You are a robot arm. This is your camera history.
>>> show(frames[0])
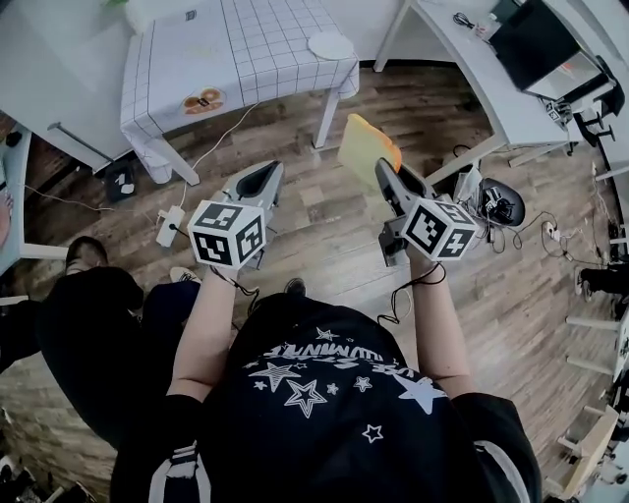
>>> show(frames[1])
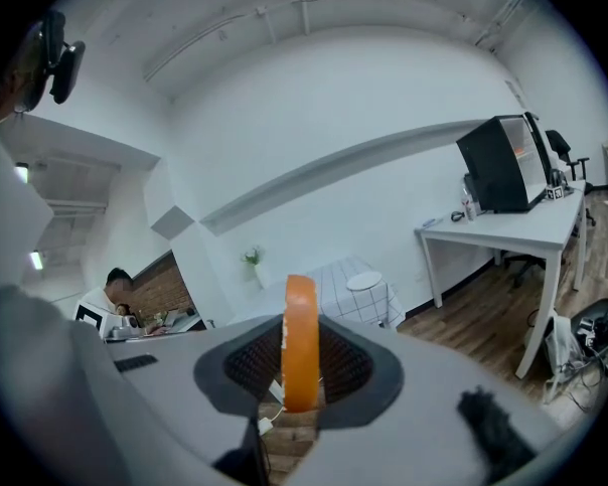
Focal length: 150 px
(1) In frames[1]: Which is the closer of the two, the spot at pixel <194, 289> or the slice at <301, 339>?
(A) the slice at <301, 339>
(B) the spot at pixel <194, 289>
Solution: A
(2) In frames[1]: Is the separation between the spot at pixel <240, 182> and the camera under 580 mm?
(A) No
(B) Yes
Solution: A
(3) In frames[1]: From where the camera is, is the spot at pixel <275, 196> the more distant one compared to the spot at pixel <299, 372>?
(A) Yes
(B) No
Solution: A
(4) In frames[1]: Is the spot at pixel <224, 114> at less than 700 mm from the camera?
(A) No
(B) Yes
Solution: A
